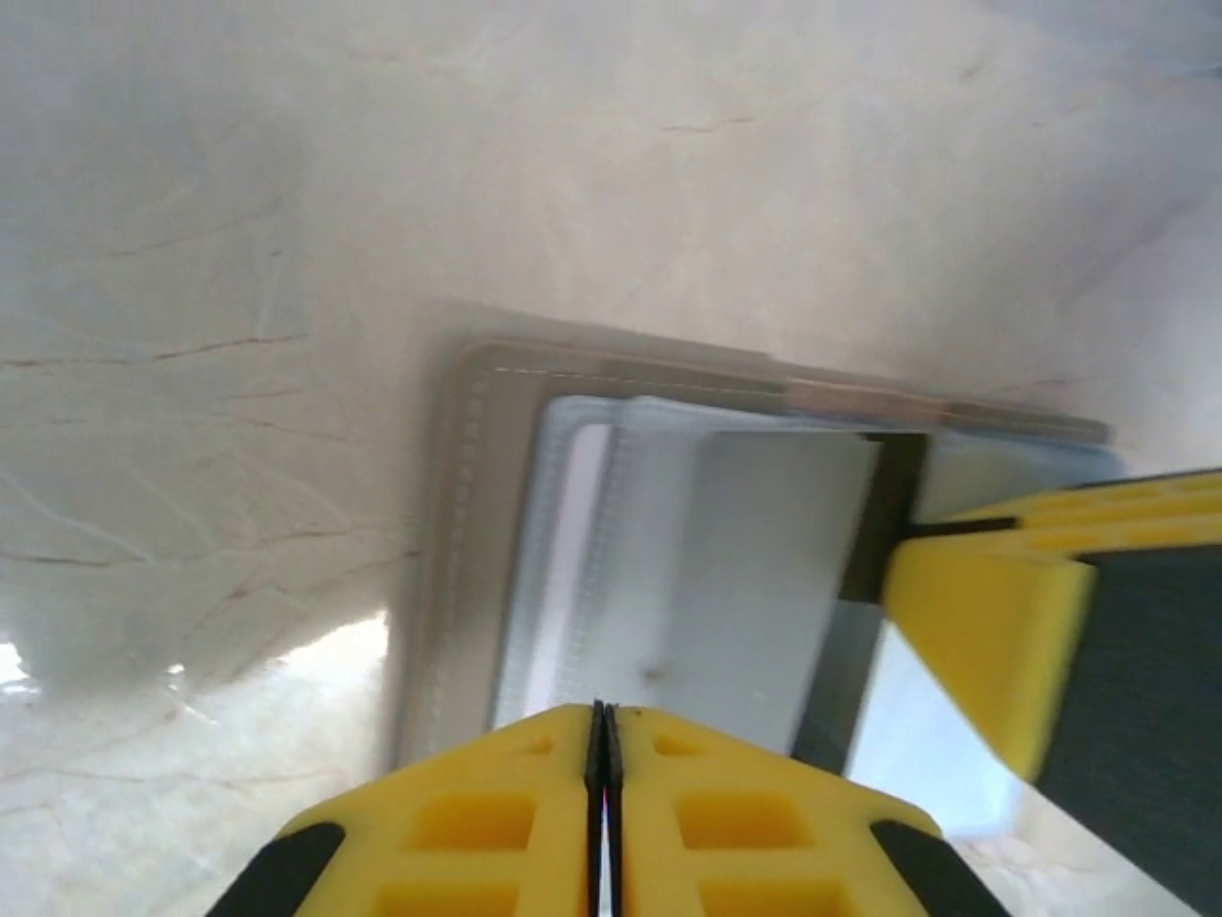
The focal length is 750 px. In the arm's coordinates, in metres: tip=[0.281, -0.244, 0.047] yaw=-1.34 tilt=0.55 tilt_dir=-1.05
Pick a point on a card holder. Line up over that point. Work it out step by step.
Card holder: at (650, 554)
Spot straight below the gripper: (514, 643)
Gap right in the image ≈ 0.023 m
Gap up in the image ≈ 0.010 m
Image right, in the arm's axes = (cos(yaw), sin(yaw)) = (cos(-1.34), sin(-1.34)) = (0.229, -0.973)
Image up, in the arm's axes = (-sin(yaw), cos(yaw)) = (0.973, 0.229)
Move = gap right × image right + gap up × image up = 0.023 × (0.229, -0.973) + 0.010 × (0.973, 0.229) = (0.015, -0.020) m
Target = tip + move = (0.281, -0.244) + (0.015, -0.020) = (0.296, -0.264) m
Length of the move = √(0.015² + (-0.020)²) = 0.025 m
Lined up before moving (within 0.02 m)? 0.025 ≥ 0.02, so no
